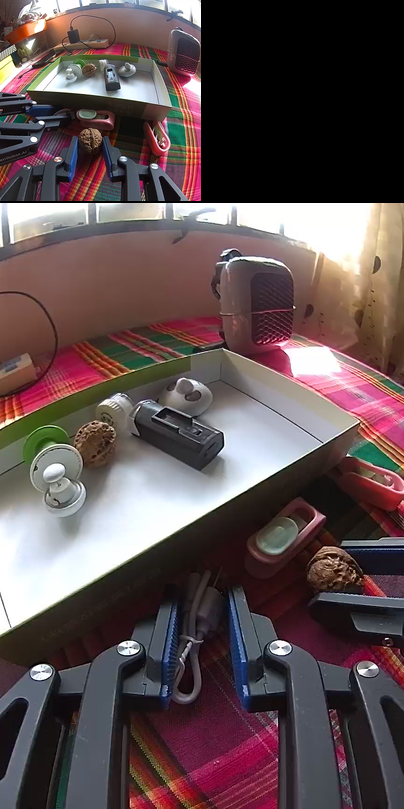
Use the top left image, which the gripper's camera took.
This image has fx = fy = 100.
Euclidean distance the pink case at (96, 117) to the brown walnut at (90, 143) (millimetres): 37
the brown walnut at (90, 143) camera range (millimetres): 108
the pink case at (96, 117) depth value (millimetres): 131
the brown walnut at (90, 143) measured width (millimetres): 26
